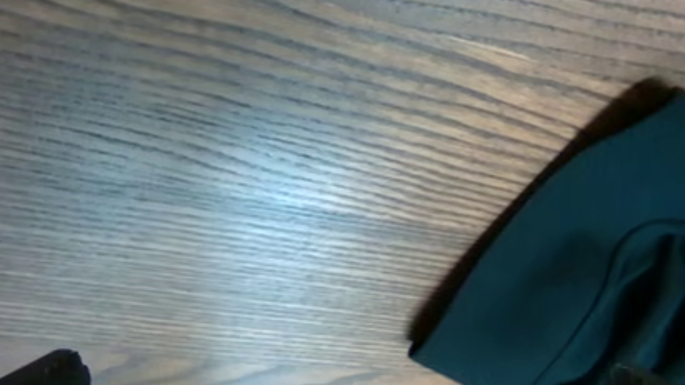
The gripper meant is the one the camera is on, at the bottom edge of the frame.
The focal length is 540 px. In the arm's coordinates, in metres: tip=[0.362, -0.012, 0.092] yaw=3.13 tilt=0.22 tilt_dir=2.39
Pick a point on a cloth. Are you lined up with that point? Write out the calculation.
Cloth: pixel (682, 262)
Where the gripper would land: (297, 118)
Error right in the picture ≈ 0.154 m
Error up in the picture ≈ -0.067 m
Picture right, in the arm's axes = (cos(yaw), sin(yaw)) = (cos(3.13), sin(3.13)) = (-1.000, 0.012)
Picture up, in the arm's axes = (-sin(yaw), cos(yaw)) = (-0.012, -1.000)
Move = error right × picture right + error up × picture up = 0.154 × (-1.000, 0.012) + (-0.067) × (-0.012, -1.000) = (-0.153, 0.069) m
Target = tip + move = (0.362, -0.012) + (-0.153, 0.069) = (0.209, 0.057) m
Distance to move = √((-0.153)² + 0.069²) = 0.168 m
Lined up (within 0.02 m)? 0.168 ≥ 0.02, so no
